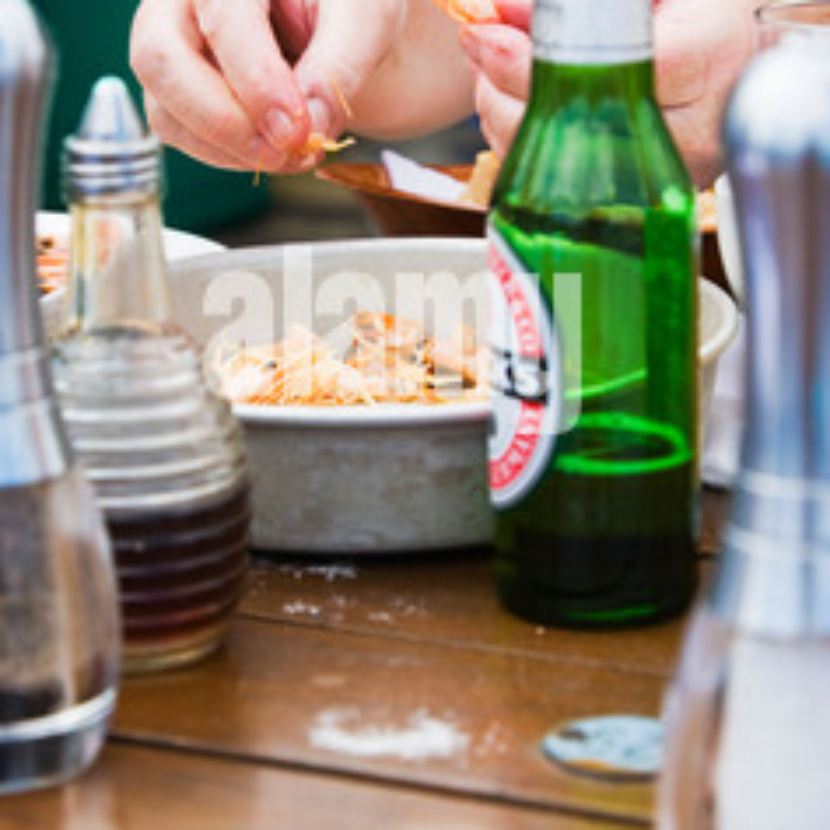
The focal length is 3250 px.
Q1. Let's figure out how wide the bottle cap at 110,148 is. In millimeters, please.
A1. 24 millimeters

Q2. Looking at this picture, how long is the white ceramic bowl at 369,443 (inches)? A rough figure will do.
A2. 6 inches

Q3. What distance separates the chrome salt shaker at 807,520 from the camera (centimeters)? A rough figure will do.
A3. 70 centimeters

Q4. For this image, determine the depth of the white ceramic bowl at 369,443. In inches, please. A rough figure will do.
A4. 37 inches

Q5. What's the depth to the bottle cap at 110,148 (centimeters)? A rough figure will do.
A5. 82 centimeters

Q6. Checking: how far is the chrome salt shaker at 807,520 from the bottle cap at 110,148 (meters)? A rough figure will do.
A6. 0.22 meters

